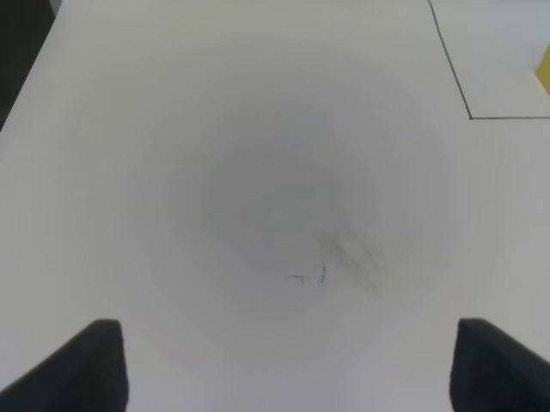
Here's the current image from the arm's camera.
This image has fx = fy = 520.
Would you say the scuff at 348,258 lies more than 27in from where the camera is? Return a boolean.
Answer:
false
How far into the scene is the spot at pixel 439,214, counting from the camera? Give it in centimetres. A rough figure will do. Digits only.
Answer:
44
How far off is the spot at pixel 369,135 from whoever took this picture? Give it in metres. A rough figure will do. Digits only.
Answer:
0.50
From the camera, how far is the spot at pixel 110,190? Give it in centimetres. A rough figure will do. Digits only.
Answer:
46
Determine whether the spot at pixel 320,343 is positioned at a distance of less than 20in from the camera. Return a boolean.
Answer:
true
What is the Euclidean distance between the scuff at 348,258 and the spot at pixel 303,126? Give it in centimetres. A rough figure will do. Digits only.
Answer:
15
